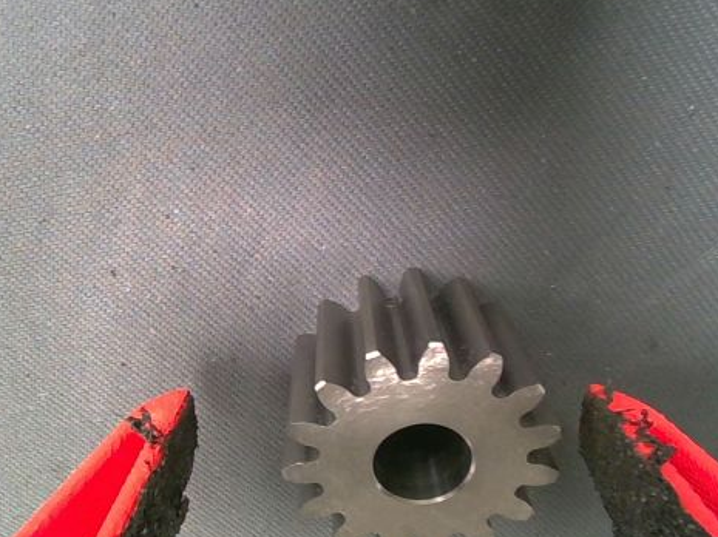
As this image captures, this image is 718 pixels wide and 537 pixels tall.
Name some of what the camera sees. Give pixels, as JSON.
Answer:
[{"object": "small short-toothed grey smaller gear", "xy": [422, 423]}]

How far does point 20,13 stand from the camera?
8.5 centimetres

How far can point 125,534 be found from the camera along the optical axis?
6.5 cm

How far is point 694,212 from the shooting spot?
10.4 cm

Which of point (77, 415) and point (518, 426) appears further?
point (77, 415)

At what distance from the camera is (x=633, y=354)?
4.53 inches

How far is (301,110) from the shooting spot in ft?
0.31

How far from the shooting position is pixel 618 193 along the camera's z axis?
10.1cm

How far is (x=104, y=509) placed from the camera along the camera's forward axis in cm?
6.8

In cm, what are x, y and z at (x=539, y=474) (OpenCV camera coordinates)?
(2.8, 3.2, 9.4)

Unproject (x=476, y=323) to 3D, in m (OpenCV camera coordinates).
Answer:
(0.018, 0.008, 0.092)

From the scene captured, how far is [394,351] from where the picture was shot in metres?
0.09

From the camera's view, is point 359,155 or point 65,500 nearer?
point 65,500

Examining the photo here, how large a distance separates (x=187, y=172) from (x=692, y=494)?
0.08 meters

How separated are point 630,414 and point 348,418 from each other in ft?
0.13

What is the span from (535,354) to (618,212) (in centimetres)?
3.0

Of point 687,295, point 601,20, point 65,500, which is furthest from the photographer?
point 687,295
